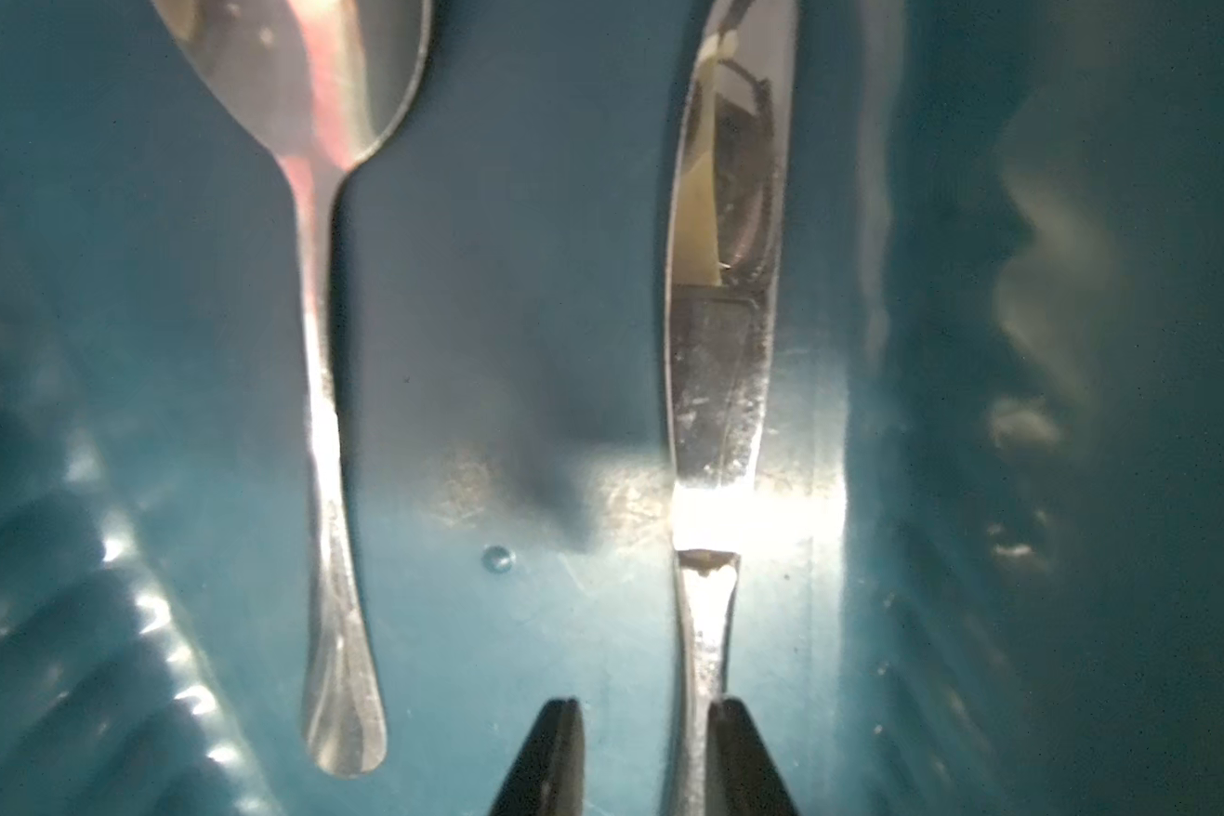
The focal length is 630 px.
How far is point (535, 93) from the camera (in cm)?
8.8
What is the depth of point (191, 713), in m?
0.13
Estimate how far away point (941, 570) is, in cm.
9.9
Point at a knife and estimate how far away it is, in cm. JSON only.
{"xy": [737, 89], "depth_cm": 8.7}
